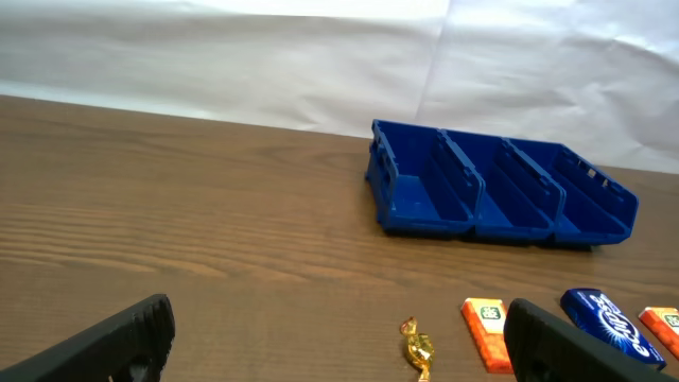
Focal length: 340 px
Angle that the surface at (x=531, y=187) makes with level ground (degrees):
85 deg
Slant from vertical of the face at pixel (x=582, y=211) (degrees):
4 deg
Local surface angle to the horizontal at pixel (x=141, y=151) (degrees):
0 deg
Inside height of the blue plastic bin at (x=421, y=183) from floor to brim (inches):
3.0 inches
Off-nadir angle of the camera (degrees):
57 deg
